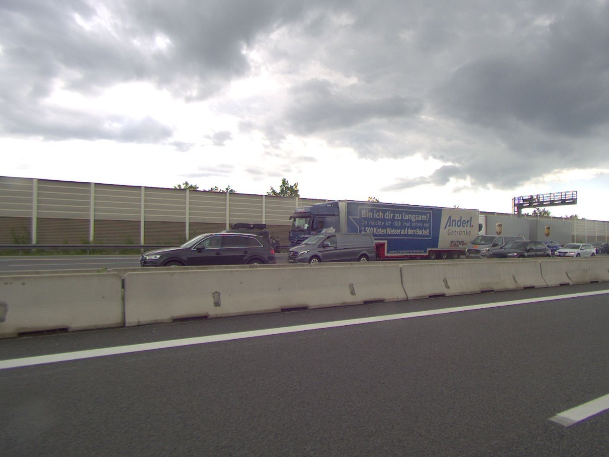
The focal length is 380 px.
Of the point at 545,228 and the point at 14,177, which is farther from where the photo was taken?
the point at 545,228

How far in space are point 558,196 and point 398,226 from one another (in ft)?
130

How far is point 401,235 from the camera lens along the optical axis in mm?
27401

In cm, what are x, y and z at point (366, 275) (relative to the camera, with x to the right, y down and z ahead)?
(141, 103, 856)

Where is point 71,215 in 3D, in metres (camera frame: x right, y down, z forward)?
(-19.44, -1.05, 31.59)

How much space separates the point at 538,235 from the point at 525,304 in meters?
41.9

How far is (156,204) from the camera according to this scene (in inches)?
1385

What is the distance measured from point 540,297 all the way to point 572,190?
177 ft

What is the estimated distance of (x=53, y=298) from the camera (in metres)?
5.52

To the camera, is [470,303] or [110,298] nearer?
[110,298]

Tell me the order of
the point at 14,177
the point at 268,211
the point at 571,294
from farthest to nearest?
the point at 268,211
the point at 14,177
the point at 571,294

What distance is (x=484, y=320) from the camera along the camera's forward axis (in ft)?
21.8

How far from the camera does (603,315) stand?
726cm

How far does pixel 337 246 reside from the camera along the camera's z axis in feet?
66.3

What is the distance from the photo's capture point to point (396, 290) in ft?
28.8

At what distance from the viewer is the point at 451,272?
10.00m

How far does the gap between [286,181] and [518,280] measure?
46.2 metres

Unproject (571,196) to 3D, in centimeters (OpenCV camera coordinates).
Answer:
(3710, -421, 5269)

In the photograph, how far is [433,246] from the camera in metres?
29.2

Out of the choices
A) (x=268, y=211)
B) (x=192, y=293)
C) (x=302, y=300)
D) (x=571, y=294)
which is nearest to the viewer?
(x=192, y=293)

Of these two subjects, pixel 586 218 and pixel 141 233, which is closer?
pixel 141 233

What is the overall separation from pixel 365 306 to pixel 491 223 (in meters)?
36.3

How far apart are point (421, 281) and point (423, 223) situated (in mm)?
20208
